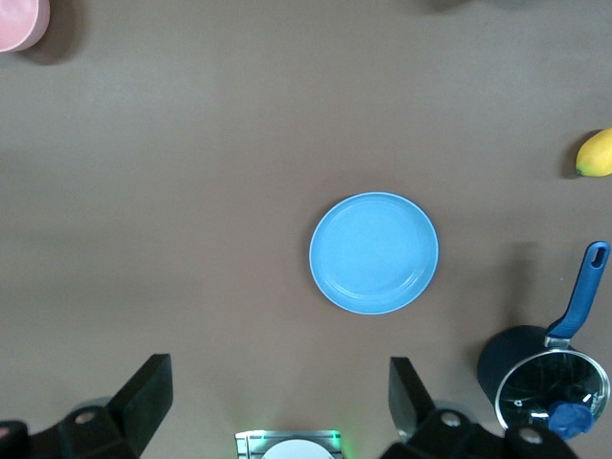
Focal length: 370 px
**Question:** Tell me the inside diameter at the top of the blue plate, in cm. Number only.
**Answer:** 18.6

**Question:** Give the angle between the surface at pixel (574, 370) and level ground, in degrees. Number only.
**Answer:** 28

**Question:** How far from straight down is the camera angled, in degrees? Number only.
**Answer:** 14

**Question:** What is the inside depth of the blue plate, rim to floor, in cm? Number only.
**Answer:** 1.2

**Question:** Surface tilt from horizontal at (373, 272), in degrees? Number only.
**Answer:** 1

